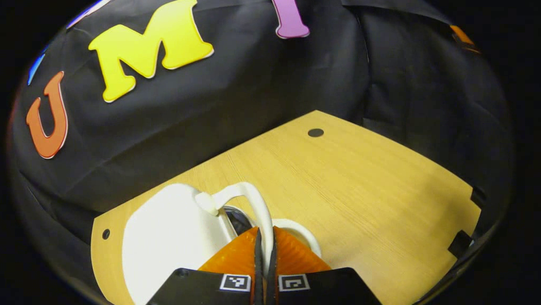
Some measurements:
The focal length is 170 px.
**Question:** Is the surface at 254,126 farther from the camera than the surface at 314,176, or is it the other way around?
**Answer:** That's the surface at 254,126.

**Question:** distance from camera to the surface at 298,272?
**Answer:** It's about 2.7 inches away.

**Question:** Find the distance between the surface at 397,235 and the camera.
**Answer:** Looks like 8.8 inches.

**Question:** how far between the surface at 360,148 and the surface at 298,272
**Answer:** It's about 18.9 inches.

